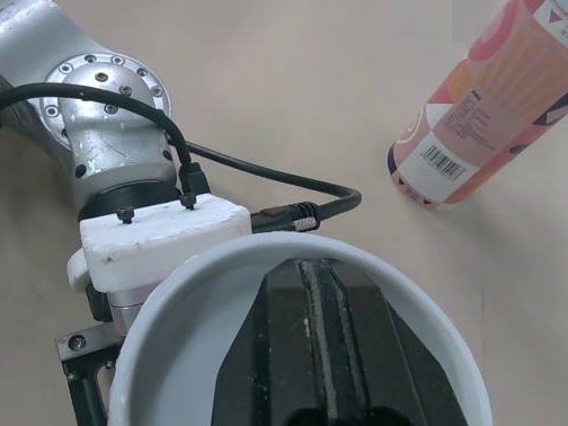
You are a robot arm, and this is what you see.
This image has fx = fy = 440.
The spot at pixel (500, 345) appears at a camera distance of 11.0in.
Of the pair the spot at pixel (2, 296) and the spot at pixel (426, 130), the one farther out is the spot at pixel (426, 130).
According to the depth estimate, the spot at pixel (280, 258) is 3.8in from the camera.
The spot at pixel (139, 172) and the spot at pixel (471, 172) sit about 8.3in from each other.
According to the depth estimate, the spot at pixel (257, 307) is 2.9in from the camera.
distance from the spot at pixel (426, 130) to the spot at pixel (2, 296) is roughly 10.2in
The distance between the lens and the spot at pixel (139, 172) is 7.4in.
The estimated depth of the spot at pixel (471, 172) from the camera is 11.4in.
